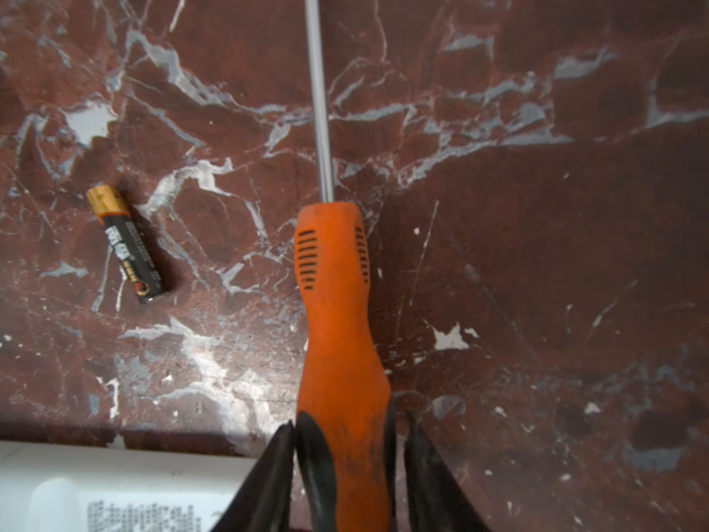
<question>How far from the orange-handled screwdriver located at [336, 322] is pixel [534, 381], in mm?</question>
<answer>74 mm</answer>
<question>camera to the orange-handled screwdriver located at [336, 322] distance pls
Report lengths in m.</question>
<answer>0.086 m</answer>
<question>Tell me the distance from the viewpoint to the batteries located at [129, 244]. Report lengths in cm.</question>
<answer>10.7 cm</answer>
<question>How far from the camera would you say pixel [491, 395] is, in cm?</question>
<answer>10.7 cm</answer>
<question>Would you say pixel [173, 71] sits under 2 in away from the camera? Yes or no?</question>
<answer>no</answer>
